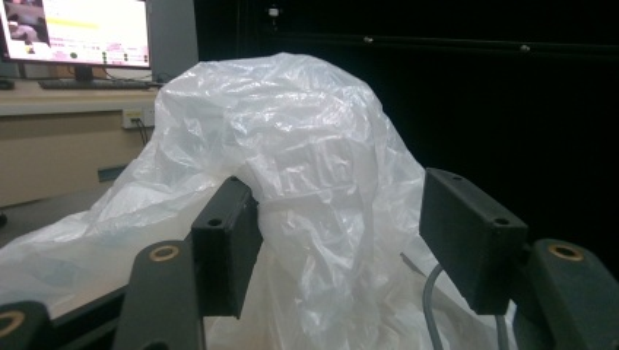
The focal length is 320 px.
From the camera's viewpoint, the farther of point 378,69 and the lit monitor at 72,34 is the lit monitor at 72,34.
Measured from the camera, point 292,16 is 141 cm away.
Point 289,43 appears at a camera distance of 143 cm.
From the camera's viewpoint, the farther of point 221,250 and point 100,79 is point 100,79.
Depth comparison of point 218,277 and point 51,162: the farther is point 51,162.
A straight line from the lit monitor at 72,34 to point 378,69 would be 142 cm long.
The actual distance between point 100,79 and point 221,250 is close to 199 cm.
